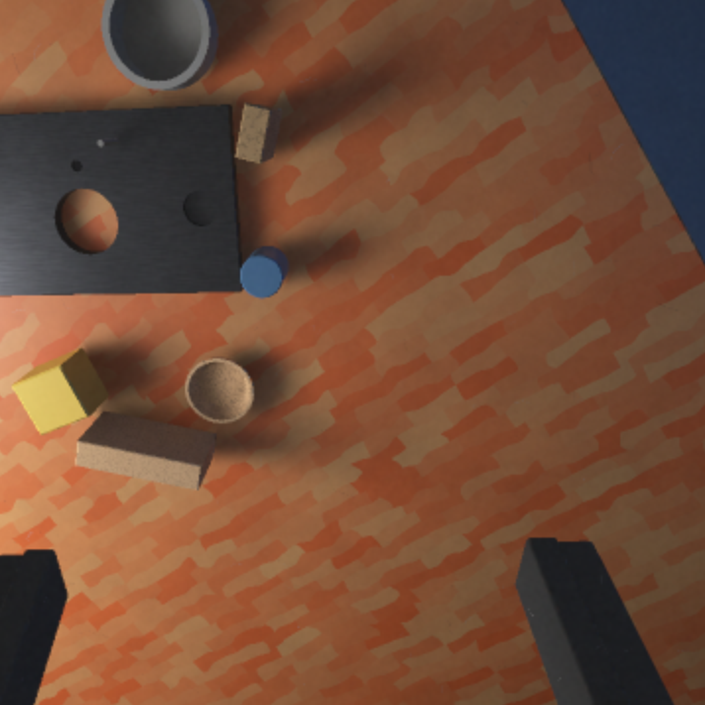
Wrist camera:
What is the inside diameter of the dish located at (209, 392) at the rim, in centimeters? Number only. 4.8
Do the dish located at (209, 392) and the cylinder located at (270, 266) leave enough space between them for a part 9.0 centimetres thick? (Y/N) N
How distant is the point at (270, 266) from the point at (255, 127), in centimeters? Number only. 9.2
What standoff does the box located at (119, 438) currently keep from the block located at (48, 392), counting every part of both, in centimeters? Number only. 1.0
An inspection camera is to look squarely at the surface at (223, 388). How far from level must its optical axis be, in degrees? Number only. 90
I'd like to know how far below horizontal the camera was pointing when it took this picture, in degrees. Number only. 71
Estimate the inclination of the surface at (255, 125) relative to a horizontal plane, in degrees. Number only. 1
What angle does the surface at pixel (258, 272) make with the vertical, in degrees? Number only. 90
